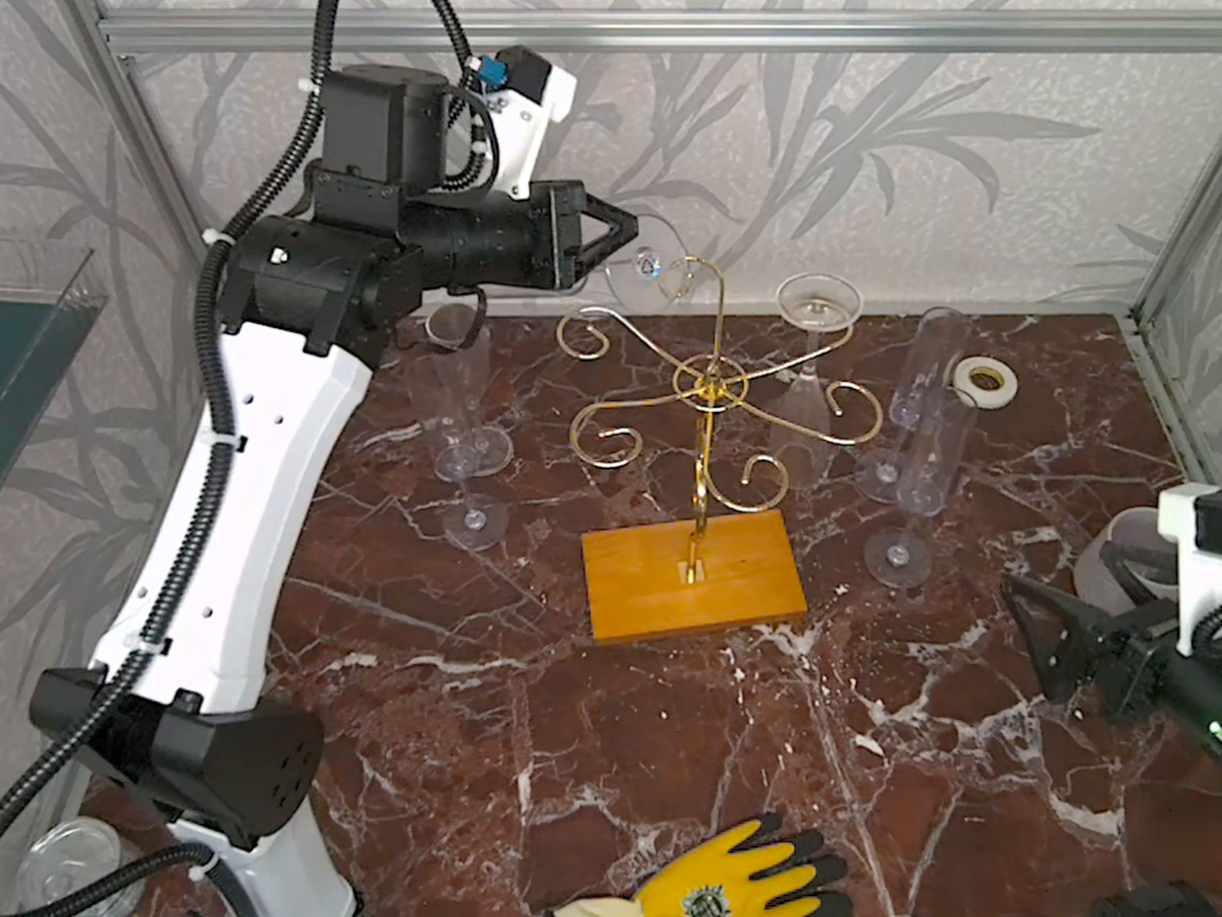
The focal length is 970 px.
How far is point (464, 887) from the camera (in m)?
0.81
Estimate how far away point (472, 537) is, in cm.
102.9
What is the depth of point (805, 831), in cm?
83.8
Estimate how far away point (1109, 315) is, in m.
1.26
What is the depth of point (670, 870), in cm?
80.6
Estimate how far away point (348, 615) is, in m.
0.97
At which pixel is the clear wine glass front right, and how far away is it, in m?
(897, 555), 1.001 m
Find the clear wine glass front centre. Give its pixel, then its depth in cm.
(923, 409), 100.1 cm
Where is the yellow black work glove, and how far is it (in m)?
(762, 883), 0.795 m
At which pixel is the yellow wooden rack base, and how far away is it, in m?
(664, 576), 0.982 m
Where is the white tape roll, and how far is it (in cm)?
(998, 399), 115.2 cm
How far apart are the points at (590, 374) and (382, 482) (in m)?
0.28
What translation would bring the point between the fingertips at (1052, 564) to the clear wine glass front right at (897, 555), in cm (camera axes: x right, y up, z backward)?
-1.1, -5.3, -35.5
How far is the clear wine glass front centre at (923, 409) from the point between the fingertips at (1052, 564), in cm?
36.9
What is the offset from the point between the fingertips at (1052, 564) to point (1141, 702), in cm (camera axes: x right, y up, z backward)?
1.9, -6.7, 7.9
